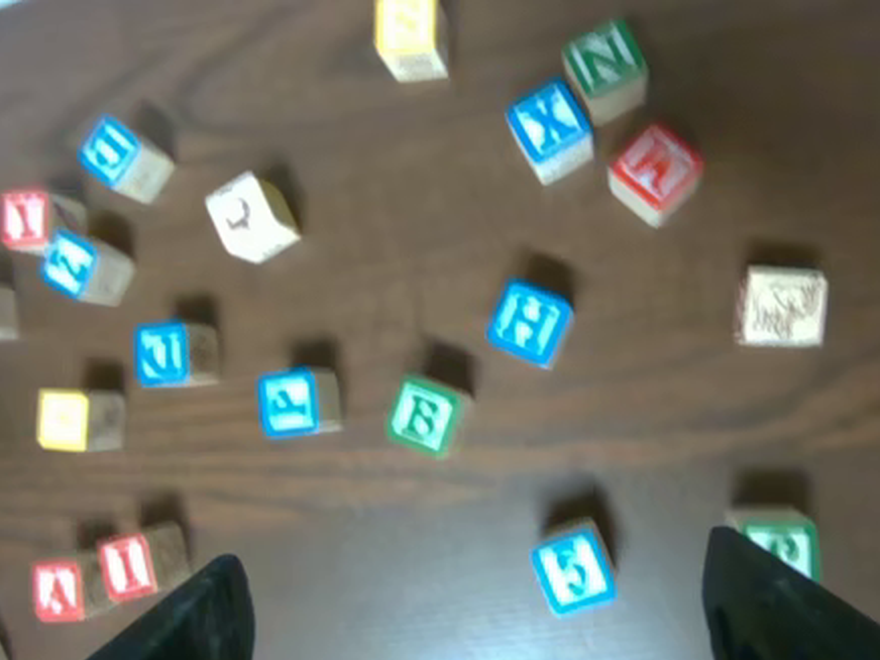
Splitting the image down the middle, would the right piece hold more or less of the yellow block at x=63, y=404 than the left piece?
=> less
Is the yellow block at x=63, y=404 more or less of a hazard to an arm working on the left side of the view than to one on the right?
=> more
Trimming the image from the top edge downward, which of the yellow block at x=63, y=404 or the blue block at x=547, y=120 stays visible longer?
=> the yellow block
